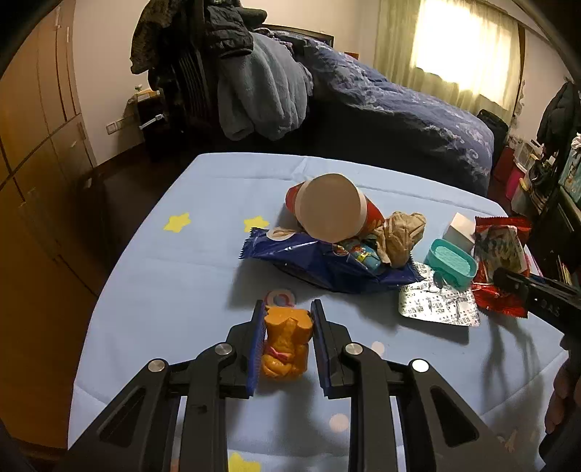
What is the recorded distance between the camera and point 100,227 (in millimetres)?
893

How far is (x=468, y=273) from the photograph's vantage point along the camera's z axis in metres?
0.152

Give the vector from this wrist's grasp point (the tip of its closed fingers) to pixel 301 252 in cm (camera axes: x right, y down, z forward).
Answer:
(1.0, -3.3, 1.2)

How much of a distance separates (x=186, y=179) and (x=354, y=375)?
10.82 inches

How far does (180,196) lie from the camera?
0.227 meters

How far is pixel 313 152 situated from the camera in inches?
31.16

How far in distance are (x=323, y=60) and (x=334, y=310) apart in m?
0.806

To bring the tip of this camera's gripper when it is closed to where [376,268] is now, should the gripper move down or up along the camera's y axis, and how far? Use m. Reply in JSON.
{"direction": "up", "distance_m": 0.021}

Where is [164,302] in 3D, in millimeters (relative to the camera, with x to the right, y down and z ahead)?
(-89, 39, 142)

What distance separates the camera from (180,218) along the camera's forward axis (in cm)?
20.2

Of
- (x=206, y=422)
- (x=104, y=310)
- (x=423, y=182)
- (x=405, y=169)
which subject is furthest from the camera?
(x=405, y=169)

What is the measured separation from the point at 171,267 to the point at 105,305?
0.069 m

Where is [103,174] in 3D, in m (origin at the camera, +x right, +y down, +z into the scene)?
(-1.508, -0.619, 1.293)

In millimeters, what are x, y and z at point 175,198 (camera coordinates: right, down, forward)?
(-125, -58, 226)

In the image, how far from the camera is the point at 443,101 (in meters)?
1.206

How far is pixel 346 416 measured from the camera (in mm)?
98

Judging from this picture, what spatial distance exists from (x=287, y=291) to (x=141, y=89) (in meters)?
1.905

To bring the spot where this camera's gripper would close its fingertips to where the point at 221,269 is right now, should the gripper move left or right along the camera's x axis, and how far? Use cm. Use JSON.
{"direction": "left", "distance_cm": 4.9}

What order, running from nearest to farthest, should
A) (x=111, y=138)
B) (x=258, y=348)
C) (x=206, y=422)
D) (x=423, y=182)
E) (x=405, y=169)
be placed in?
(x=206, y=422) < (x=258, y=348) < (x=423, y=182) < (x=405, y=169) < (x=111, y=138)

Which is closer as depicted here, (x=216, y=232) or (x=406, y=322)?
(x=406, y=322)

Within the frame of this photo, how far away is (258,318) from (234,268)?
0.076 metres

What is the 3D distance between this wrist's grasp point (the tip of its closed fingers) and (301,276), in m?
0.033

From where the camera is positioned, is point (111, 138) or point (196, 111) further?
point (111, 138)

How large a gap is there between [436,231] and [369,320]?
148mm

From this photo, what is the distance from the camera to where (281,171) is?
0.266 m

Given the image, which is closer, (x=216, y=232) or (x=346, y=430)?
(x=346, y=430)

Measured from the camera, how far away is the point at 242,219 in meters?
0.204
